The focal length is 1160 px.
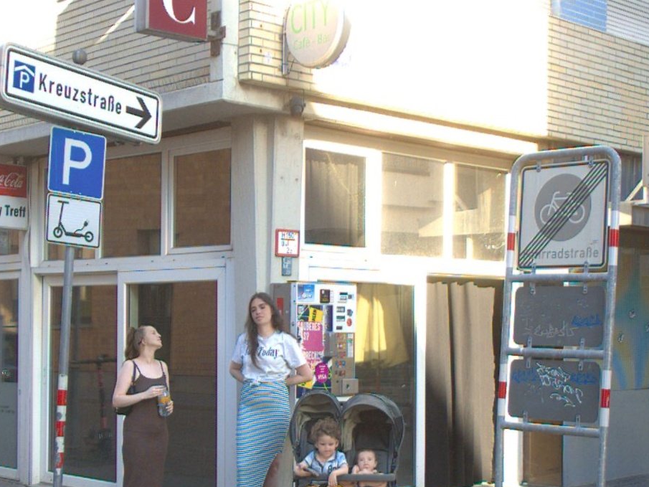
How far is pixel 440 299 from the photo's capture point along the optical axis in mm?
10713

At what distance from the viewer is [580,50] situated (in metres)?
11.3

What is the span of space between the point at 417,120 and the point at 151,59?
89.6 inches

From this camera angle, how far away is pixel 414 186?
28.7m

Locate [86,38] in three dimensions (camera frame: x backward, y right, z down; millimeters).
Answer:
(-10399, -2131, -1743)

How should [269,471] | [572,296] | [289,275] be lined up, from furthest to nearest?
[572,296] → [289,275] → [269,471]

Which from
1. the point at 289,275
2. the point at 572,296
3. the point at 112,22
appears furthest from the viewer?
the point at 572,296

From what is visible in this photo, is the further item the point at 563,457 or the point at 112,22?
the point at 563,457

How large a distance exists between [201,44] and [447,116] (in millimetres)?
2500

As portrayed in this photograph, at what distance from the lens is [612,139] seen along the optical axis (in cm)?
1167

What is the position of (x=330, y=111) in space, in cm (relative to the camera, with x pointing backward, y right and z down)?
(-913, 4, -98)

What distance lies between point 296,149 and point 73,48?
2737 mm

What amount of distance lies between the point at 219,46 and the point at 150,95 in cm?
124

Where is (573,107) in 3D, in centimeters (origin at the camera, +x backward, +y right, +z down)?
(-1123, 237, -123)

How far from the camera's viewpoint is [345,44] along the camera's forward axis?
26.9ft

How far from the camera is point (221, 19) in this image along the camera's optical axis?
333 inches

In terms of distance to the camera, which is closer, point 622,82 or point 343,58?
point 343,58

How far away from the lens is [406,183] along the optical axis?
28486 mm

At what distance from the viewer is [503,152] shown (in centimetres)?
1089

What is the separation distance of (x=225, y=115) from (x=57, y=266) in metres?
2.98

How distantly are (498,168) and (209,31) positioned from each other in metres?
3.53

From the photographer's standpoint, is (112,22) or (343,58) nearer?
(343,58)

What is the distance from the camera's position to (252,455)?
27.1ft
